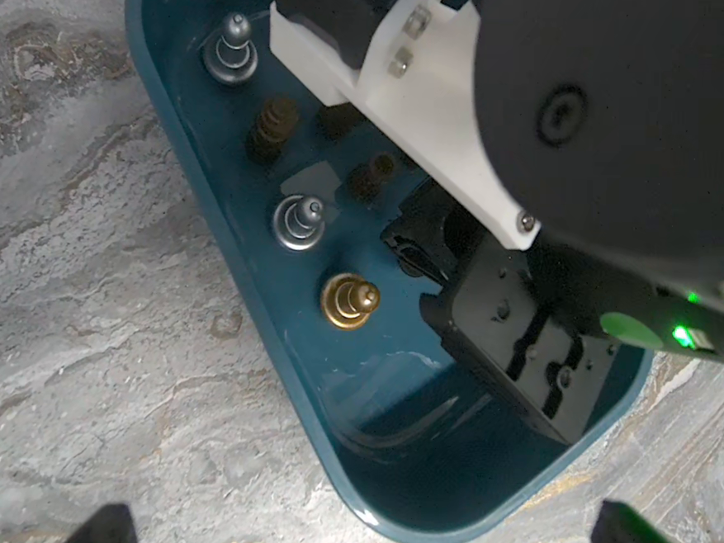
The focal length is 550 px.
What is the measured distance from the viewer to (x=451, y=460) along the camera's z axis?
25.5cm

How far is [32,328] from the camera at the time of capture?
22.5 cm

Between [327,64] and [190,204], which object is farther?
[190,204]

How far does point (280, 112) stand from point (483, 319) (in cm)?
11.3

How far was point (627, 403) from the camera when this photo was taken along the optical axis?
23.2cm

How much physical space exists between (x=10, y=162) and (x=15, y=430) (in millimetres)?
100

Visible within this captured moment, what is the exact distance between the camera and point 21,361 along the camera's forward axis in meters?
0.22

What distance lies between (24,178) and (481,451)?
222 mm

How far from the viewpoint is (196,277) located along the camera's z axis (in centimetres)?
24.6

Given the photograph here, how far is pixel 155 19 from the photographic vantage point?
8.21 inches

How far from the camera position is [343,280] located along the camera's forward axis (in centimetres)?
25.6

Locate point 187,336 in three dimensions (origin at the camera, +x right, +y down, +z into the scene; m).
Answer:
(-0.075, 0.025, 0.243)

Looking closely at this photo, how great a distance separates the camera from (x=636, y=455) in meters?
0.31

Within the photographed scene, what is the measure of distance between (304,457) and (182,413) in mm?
56

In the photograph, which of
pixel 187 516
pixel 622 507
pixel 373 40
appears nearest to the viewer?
pixel 622 507

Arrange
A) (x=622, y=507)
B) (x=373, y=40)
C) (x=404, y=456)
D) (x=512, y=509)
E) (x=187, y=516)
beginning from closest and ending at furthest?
1. (x=622, y=507)
2. (x=373, y=40)
3. (x=512, y=509)
4. (x=187, y=516)
5. (x=404, y=456)

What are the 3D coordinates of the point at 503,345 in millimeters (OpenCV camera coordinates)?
(40, 19, 157)

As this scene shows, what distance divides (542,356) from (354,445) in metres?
0.12

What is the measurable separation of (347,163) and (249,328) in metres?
0.09

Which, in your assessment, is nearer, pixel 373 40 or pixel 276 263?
pixel 373 40

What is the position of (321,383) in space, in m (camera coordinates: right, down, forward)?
(-0.018, 0.046, 0.255)

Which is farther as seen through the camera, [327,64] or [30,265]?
[30,265]

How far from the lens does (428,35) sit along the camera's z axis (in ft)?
0.45
